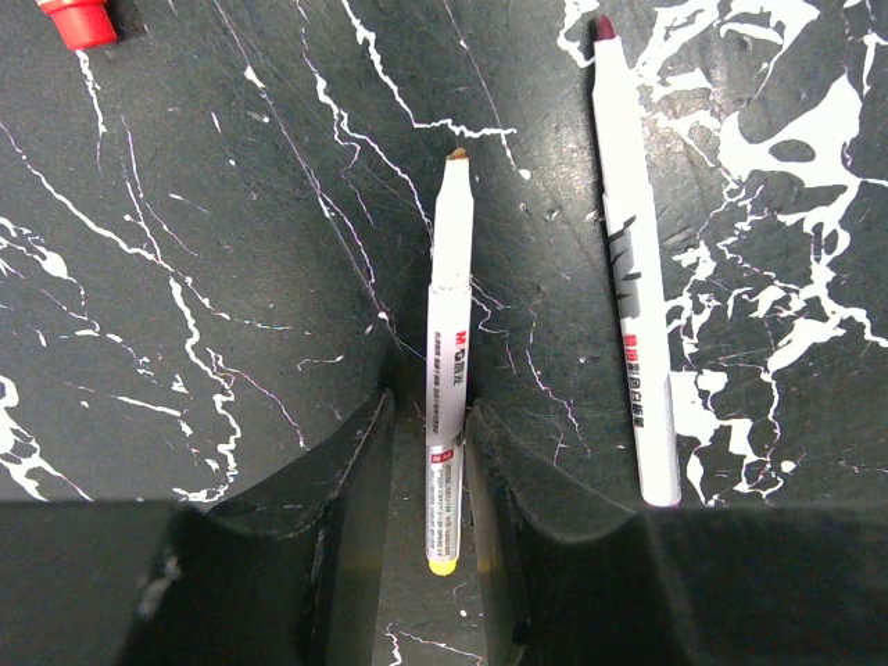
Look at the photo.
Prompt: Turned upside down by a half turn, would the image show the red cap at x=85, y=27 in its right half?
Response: yes

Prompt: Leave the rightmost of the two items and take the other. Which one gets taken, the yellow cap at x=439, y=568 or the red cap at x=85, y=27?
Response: the red cap

